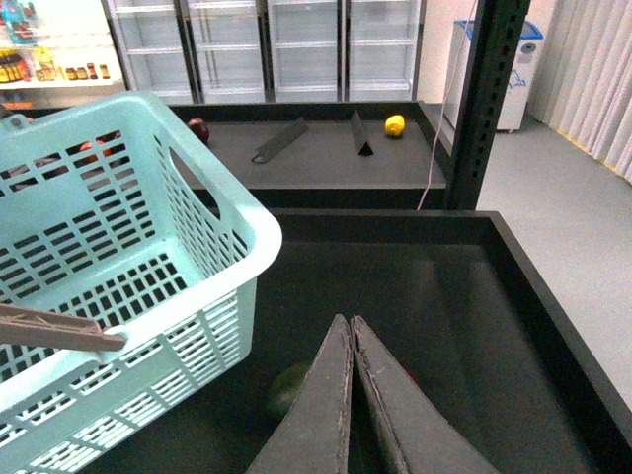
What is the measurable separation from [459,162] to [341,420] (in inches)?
31.53

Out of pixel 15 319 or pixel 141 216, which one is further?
pixel 141 216

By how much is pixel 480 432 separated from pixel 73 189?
543mm

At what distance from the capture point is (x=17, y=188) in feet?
1.27

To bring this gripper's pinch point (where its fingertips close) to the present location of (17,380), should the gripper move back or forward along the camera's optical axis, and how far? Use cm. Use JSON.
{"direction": "forward", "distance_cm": 9.5}

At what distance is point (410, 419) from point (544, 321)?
605mm

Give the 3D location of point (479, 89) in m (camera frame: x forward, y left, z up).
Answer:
(0.691, -0.289, 0.270)

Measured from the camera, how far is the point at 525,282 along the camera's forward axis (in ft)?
2.08

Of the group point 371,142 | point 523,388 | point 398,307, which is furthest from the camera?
point 371,142

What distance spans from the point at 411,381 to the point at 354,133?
133.7 centimetres

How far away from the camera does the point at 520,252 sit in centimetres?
69.0

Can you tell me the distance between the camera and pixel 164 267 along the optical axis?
0.47 metres

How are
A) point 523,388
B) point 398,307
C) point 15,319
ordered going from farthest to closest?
point 398,307 > point 523,388 > point 15,319

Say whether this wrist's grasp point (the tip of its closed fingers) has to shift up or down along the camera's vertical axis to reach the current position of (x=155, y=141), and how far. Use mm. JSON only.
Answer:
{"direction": "up", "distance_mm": 124}

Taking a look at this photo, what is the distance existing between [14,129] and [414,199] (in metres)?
0.74

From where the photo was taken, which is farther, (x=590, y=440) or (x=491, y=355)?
(x=491, y=355)

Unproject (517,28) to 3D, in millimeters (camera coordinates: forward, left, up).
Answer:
(627, -325, 344)

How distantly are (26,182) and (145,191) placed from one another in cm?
11.2

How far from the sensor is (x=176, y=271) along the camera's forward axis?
47.3 centimetres

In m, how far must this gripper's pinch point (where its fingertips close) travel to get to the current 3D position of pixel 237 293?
0.19

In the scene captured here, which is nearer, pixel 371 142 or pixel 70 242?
pixel 70 242

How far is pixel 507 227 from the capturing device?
756 millimetres

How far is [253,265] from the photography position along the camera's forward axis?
0.25 metres

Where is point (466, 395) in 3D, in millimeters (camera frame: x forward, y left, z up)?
(523, -201, -206)

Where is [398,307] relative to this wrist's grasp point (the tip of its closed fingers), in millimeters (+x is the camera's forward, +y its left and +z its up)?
(571, -133, -90)

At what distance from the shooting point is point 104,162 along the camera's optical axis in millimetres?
401

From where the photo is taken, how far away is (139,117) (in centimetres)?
39.3
